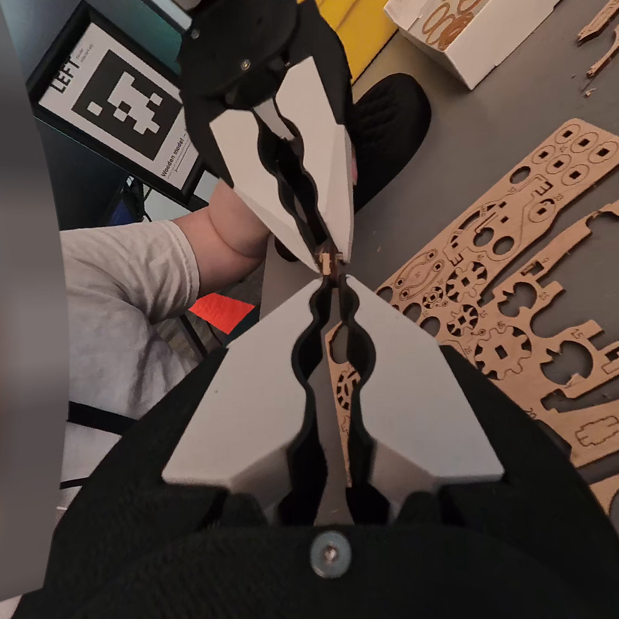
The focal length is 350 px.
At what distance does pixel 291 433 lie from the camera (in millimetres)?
72

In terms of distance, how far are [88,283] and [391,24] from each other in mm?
416

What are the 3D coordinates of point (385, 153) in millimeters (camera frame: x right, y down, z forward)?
(57, -114, 254)

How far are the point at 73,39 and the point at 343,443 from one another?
0.884 meters

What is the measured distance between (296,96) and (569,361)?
0.550ft

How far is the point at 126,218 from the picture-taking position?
1631 millimetres

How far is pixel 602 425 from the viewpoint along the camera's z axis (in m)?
0.101

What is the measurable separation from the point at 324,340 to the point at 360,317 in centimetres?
14.4

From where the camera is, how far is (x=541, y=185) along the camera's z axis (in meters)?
0.154

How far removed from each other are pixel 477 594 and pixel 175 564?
0.134ft

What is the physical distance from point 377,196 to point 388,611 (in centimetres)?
26.2

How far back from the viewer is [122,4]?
3.635 ft

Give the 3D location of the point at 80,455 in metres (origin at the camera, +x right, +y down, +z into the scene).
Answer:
(-0.182, 0.118, 0.302)

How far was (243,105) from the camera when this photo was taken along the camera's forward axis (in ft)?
0.647

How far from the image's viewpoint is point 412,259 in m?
0.204

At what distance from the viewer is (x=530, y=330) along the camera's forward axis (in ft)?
0.430

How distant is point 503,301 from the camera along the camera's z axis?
14.7cm

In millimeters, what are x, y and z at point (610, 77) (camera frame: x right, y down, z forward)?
(139, -107, 151)
